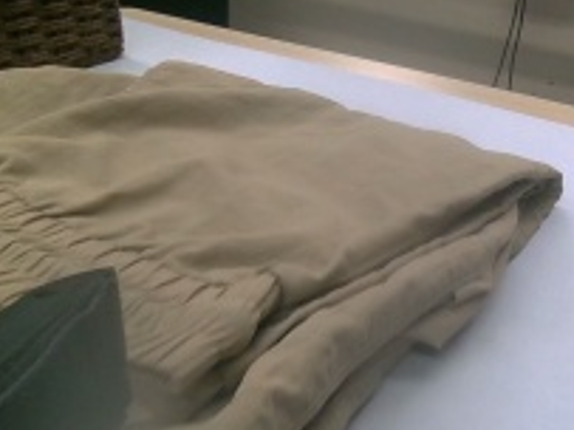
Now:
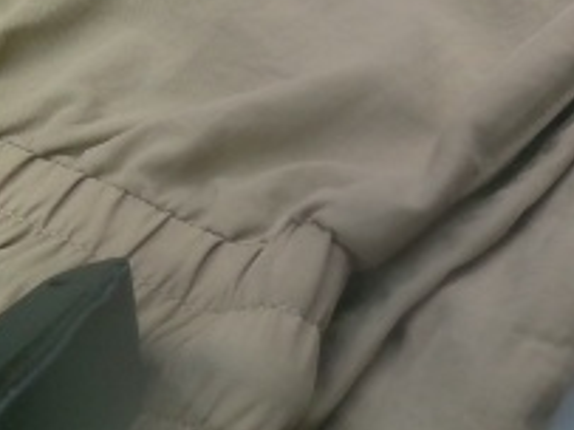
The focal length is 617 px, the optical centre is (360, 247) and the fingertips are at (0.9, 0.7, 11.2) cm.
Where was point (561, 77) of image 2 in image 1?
[393, 240]
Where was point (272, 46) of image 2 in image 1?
[253, 220]
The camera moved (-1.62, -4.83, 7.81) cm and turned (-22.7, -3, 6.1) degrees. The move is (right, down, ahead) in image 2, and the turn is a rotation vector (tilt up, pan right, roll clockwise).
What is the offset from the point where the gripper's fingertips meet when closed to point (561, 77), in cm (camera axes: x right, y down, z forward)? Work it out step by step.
In image 1: (393, 240)
Lens distortion: small
Corrected for the turn = (393, 240) rotated by (22.7, 3, -6.1) degrees = (415, -25)
Parallax in x = 415 − 561 = -146 px
Pixels from centre = 415 − 360 = 55 px
Depth = (focal length × move right − pixels from centre × move ahead) / parallax = (617 × (-1.62) − 55 × 7.81) / (-146) = (-999.54 − 429.55) / (-146) = -1429.09 / (-146) = 9.8 cm
Right of the camera = (x − centre x) × depth / focal length = (561 − 360) × 9.8 / 617 = 3.2 cm
Down from the camera = (y − centre y) × depth / focal length = (77 − 247) × 9.8 / 617 = -2.7 cm
Offset = (right, down, depth) − fingertips = (3.2, -2.7, 9.8) − (0.9, 0.7, 11.2) = (2.3, -3.4, -1.4) cm
If I closed now, would that point be between the fingertips? no
